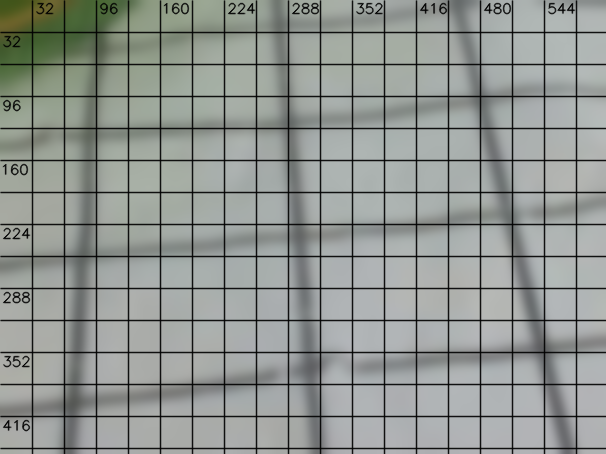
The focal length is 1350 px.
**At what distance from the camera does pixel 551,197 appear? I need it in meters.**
It's 0.303 m away.

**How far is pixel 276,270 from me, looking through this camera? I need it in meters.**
0.294 m.

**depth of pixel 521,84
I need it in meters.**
Somewhere near 0.333 m.

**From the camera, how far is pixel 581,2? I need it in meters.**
Looks like 0.356 m.

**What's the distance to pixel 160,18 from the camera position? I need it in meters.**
Roughly 0.364 m from the viewpoint.

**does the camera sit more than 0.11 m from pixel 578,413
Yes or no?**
yes

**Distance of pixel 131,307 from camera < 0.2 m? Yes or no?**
no

